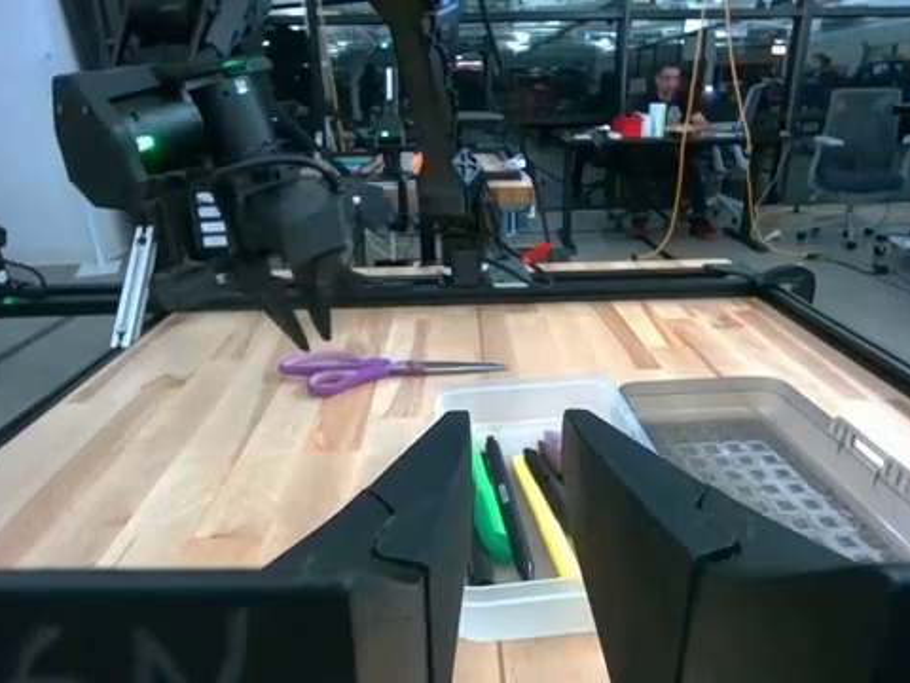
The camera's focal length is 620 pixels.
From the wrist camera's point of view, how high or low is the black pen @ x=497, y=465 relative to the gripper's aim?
down: 0.165 m

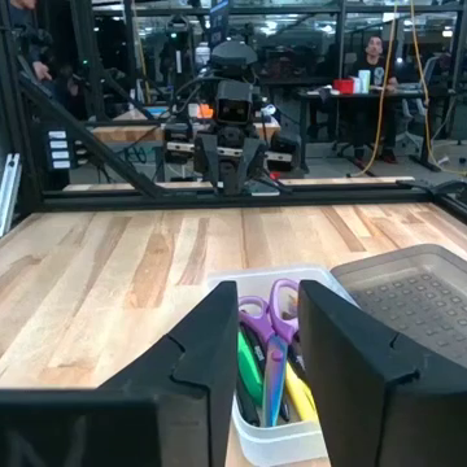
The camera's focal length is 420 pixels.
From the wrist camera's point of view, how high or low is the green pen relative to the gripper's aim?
down: 0.178 m

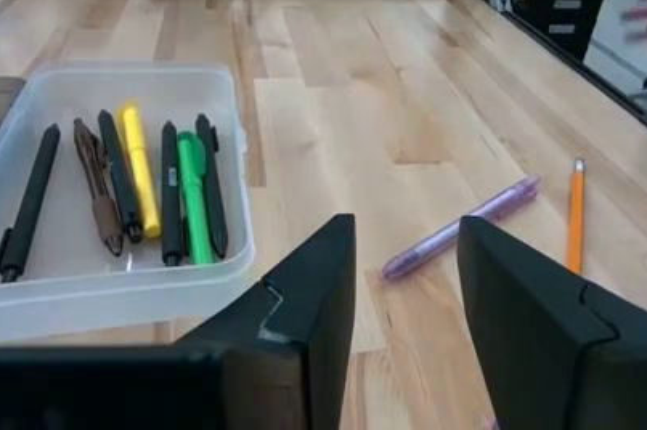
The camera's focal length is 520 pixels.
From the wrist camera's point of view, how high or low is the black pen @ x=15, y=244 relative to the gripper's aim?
down: 0.079 m

